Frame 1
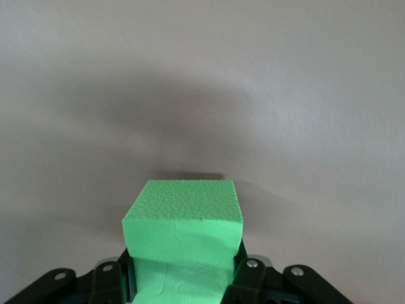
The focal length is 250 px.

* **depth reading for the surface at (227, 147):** 18.0cm.
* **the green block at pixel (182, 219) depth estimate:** 11.4cm.
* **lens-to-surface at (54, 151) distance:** 18.5cm.
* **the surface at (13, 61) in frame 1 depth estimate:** 17.3cm.
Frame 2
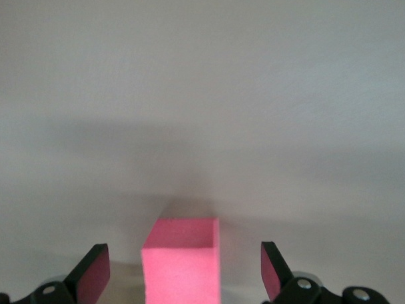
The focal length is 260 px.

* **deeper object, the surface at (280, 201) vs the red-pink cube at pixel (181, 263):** The surface at (280, 201).
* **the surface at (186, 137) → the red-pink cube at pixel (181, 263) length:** 11.2cm.
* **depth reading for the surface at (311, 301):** 9.3cm.
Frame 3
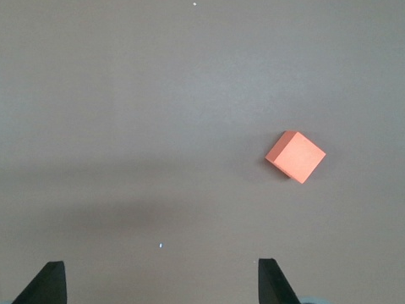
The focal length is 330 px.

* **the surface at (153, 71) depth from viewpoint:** 56.3cm.
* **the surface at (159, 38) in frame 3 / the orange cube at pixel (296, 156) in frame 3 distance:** 30.2cm.
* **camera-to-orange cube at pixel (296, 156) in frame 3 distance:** 52.7cm.
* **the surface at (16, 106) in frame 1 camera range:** 17.9cm.
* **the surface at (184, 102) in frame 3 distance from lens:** 57.0cm.
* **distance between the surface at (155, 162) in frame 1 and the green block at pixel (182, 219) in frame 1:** 7.8cm.
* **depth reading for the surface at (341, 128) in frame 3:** 58.7cm.
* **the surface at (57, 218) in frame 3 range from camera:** 57.7cm.
